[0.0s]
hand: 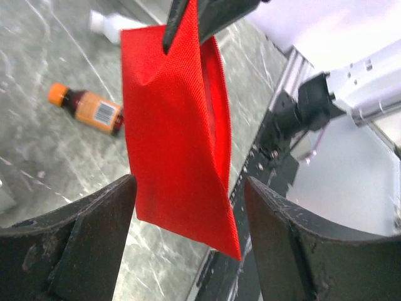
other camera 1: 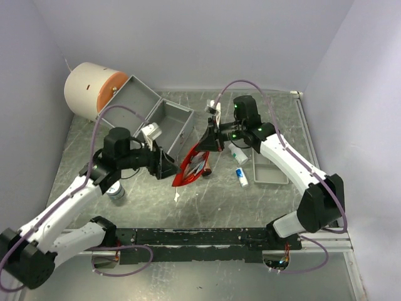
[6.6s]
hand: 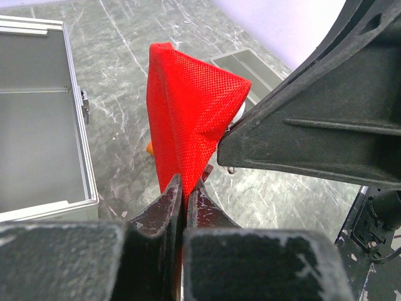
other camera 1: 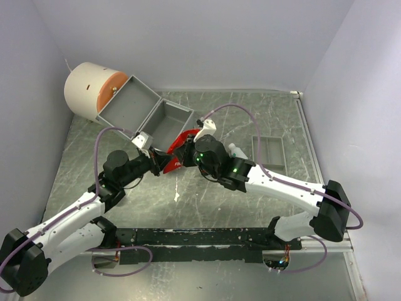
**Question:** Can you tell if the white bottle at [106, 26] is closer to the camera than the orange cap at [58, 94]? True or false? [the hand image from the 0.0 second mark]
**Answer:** false

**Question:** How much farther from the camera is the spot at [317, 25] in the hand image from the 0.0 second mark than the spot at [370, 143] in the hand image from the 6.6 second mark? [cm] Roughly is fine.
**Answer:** 53 centimetres

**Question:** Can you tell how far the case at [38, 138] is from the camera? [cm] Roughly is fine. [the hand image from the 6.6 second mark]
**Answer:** around 34 centimetres

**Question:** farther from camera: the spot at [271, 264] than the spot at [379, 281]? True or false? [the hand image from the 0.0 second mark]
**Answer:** true

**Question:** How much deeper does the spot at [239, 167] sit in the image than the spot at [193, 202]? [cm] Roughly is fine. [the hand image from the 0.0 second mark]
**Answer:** around 28 centimetres

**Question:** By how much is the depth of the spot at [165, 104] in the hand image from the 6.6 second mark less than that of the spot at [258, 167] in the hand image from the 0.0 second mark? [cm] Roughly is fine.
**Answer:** 35 centimetres

